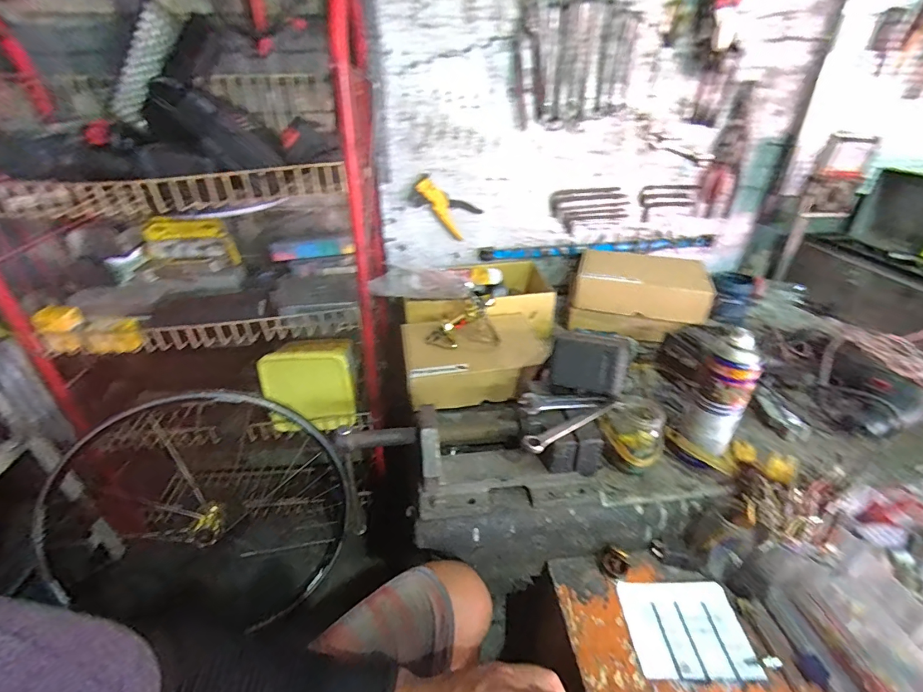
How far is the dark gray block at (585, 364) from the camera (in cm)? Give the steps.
Opposite edges: (547, 361), (630, 361)
True span across the line of sight ≈ 13.1 cm
Span in pixels = 630 - 547 = 83 px
Focal length ≈ 430 px
Distance from the camera = focal length * true span / span in pixels = 430 * 13.1 / 83 = 67.9 cm
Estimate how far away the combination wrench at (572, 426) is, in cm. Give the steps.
Opposite edges: (521, 446), (625, 404)
True span across the line of sight ≈ 15.8 cm
Span in pixels = sqrt((625 - 521)^2 + (446 - 404)^2) = 112 px
Distance from the camera = focal length * true span / span in pixels = 430 * 15.8 / 112 = 60.7 cm
